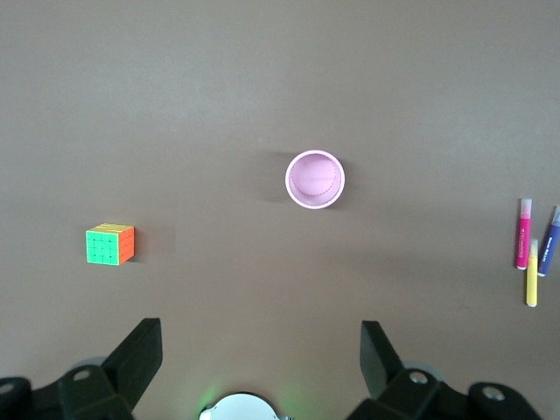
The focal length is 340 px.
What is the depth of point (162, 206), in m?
0.641
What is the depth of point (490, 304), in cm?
64.4
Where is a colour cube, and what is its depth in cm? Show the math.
Location: (109, 242)
Edges: (110, 224), (110, 264)
Span in the image = 264 - 224 = 40 px
Physical span: about 7.5 cm
Depth = focal length * physical span / span in the image = 340 * 7.5 / 40 = 63.8 cm
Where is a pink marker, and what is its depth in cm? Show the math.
Location: (523, 244)
Edges: (522, 269), (527, 198)
Span in the image = sqrt((527 - 522)^2 + (269 - 198)^2) = 71 px
Physical span: about 13.0 cm
Depth = focal length * physical span / span in the image = 340 * 13.0 / 71 = 62.3 cm
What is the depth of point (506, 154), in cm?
58.8
